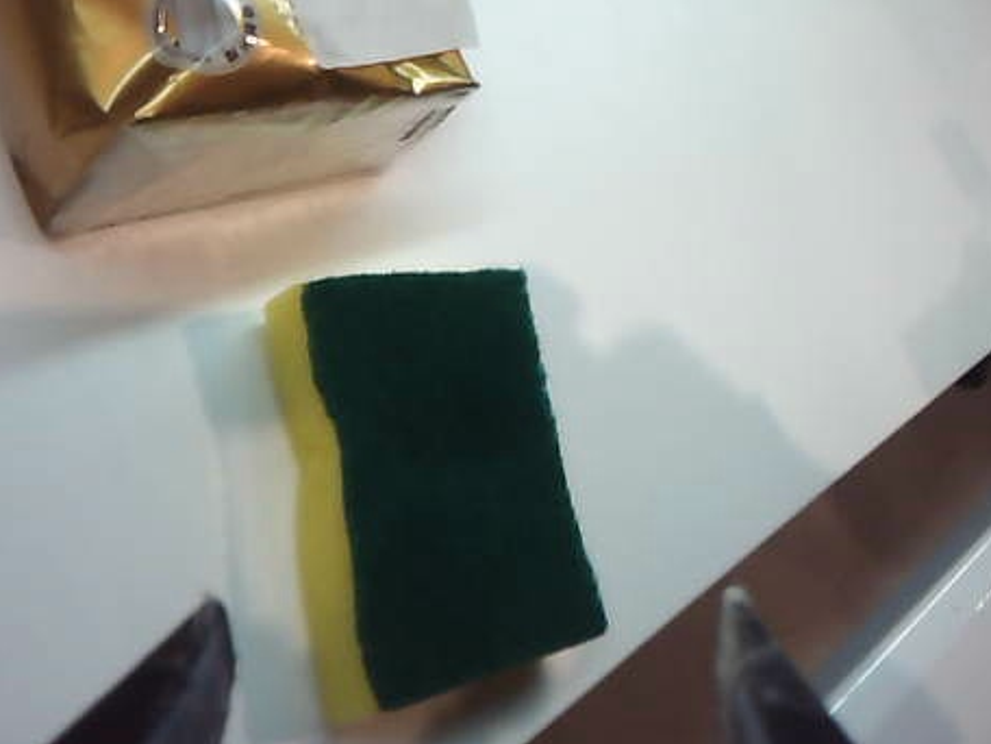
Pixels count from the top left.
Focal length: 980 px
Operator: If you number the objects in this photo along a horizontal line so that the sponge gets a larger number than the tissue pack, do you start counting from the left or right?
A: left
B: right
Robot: A
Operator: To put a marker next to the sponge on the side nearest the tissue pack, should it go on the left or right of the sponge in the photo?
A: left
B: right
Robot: A
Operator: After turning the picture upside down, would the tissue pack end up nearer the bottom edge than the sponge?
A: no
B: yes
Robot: B
